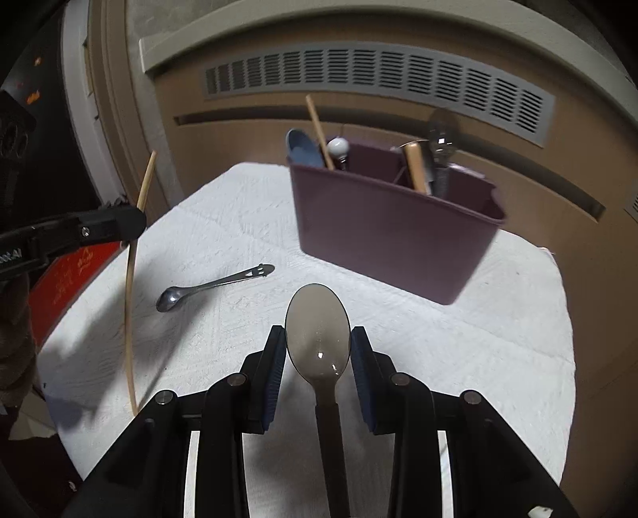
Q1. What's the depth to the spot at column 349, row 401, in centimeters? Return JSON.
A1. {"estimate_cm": 16.1}

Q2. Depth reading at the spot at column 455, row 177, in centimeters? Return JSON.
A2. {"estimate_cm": 19.7}

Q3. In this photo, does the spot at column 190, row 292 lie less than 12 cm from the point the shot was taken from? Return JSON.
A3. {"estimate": false}

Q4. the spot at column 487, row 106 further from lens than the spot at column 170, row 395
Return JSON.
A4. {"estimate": true}

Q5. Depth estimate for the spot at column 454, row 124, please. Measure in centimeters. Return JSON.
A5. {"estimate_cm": 18.0}

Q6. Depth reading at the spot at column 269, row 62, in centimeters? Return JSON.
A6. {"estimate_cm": 28.0}

